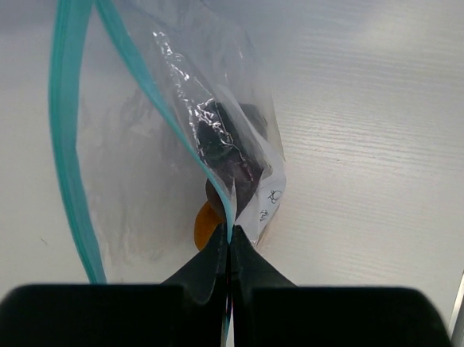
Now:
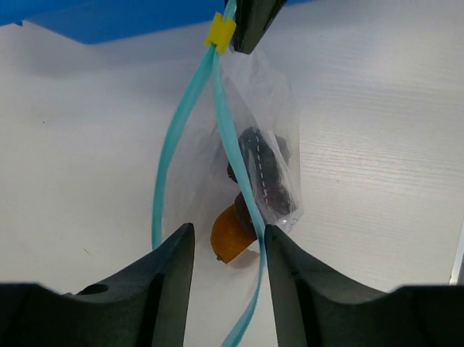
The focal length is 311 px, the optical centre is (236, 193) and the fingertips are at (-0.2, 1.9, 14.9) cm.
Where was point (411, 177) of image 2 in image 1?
[424, 156]
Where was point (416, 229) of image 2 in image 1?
[427, 218]
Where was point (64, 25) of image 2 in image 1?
out of view
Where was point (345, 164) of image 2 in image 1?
[347, 141]
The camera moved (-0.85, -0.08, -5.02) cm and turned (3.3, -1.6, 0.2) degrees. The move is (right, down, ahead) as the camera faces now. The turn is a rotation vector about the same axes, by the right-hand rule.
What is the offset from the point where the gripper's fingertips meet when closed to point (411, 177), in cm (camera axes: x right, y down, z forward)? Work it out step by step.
In image 1: (424, 156)
Lens distortion: small
With the camera's turn undone = (424, 156) rotated by (-3.3, 1.6, -0.2) degrees = (435, 173)
Disparity in x = 435 - 411 = 24 px
Pixels from centre = 435 - 236 = 199 px
Depth = (focal length · move right - pixels from centre · move ahead) / disparity = (311 · (-0.85) - 199 · (-5.02)) / 24 = (-264.35 - (-998.98)) / 24 = 734.63 / 24 = 30.6 cm
Right of the camera ≈ 17.5 cm
Down from the camera ≈ -1.6 cm
Offset = (right, down, depth) - fingertips = (17.5, -1.6, 30.6) - (-0.2, 1.9, 14.9) = (17.7, -3.5, 15.7) cm
Is that point where the fingertips would close? no
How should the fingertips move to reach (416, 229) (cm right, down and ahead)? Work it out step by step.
In image 1: (427, 218)
Lens distortion: small
With the camera's turn undone = (427, 218) rotated by (-3.3, 1.6, -0.2) degrees = (441, 236)
Disparity in x = 441 - 416 = 25 px
Pixels from centre = 441 - 236 = 205 px
Depth = (focal length · move right - pixels from centre · move ahead) / disparity = (311 · (-0.85) - 205 · (-5.02)) / 25 = (-264.35 - (-1029.1)) / 25 = 764.75 / 25 = 30.6 cm
Right of the camera ≈ 18.0 cm
Down from the camera ≈ 3.6 cm
Offset = (right, down, depth) - fingertips = (18.0, 3.6, 30.6) - (-0.2, 1.9, 14.9) = (18.2, 1.7, 15.7) cm
Is that point where the fingertips would close? no
